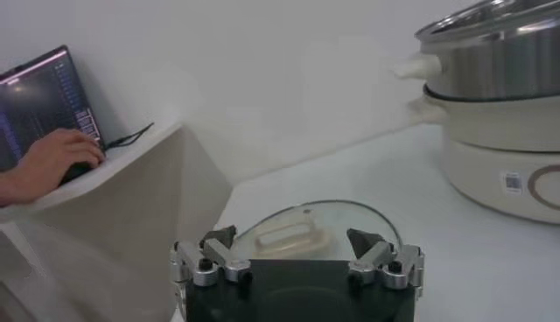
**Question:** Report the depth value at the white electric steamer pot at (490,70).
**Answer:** That's 26.3 cm.

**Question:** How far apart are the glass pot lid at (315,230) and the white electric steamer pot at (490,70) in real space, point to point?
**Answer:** Best guess: 25.5 cm.

